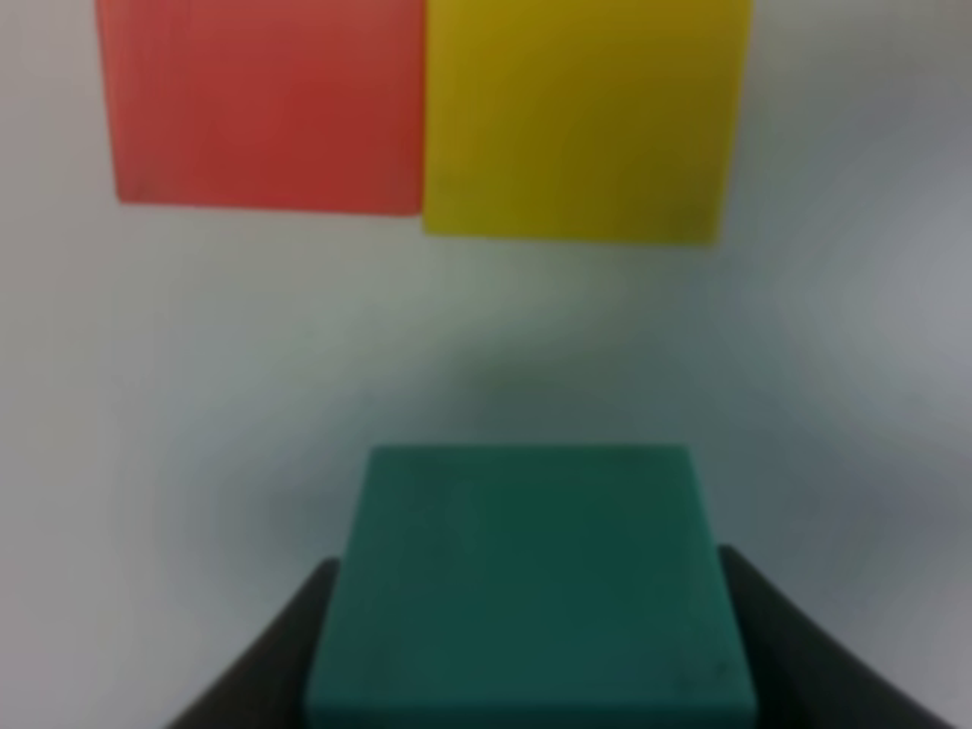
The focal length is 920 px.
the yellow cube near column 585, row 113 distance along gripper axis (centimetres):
2.7
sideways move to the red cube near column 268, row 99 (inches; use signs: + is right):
-1.2
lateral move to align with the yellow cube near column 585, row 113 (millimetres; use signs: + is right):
+11
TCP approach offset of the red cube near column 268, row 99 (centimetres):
2.8
